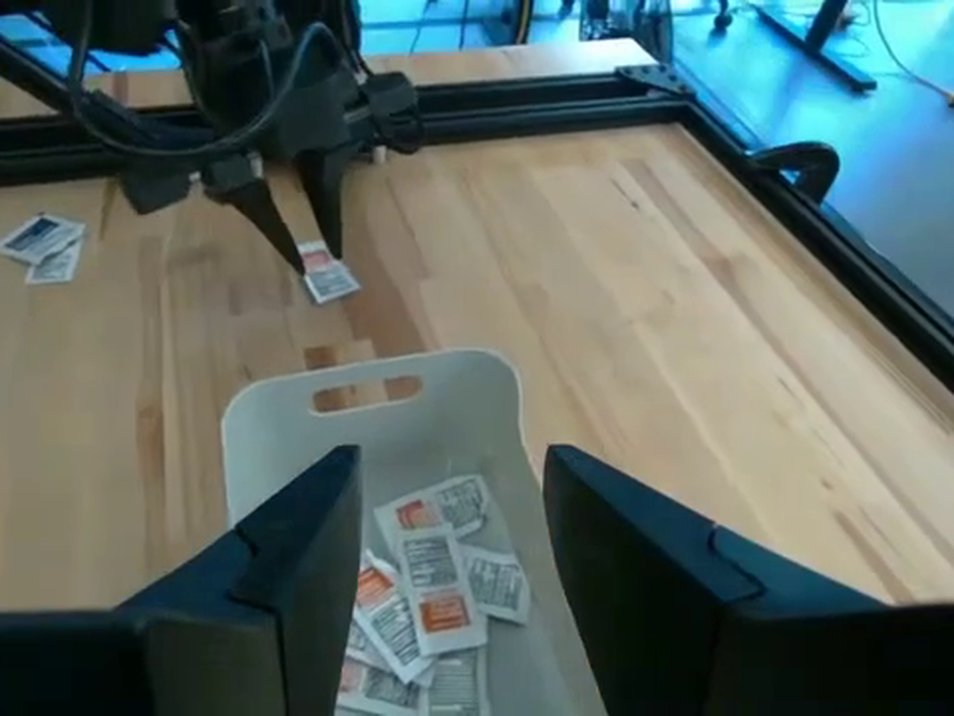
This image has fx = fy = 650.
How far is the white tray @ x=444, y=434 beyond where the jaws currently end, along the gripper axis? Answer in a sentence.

The along-axis distance from the fingertips to the white tray @ x=444, y=434 works out to 0.216 m.

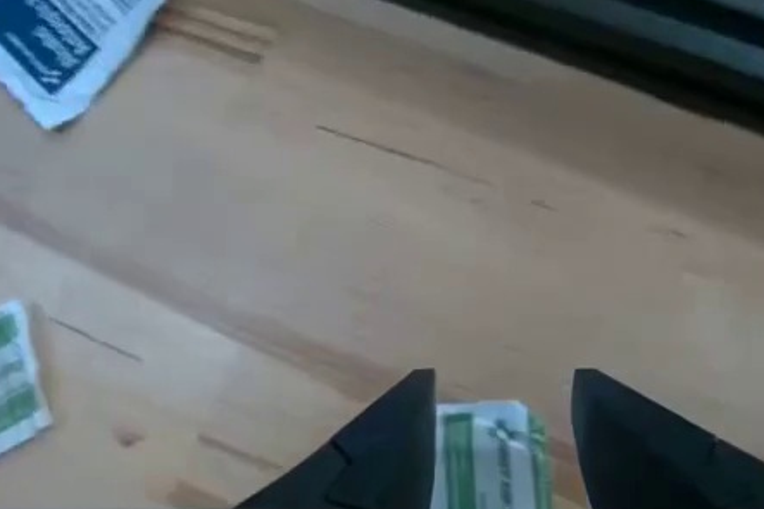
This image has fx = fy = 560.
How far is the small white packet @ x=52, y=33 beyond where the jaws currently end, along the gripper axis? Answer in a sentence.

The along-axis distance from the fingertips to the small white packet @ x=52, y=33 works out to 0.071 m.

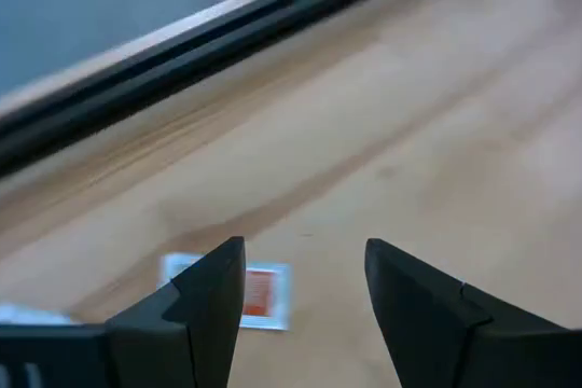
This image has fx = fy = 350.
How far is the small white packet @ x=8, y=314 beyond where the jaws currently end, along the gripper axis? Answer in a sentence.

The along-axis distance from the fingertips to the small white packet @ x=8, y=314 works out to 0.033 m.

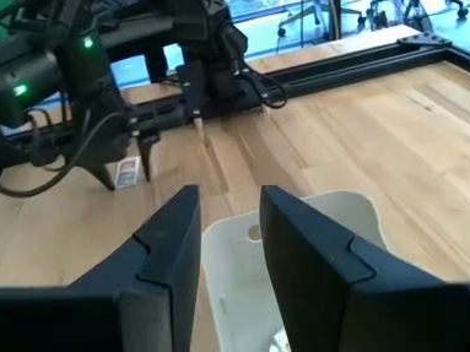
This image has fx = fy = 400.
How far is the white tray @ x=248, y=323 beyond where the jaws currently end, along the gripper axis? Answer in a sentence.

The along-axis distance from the fingertips to the white tray @ x=248, y=323 works out to 0.148 m.

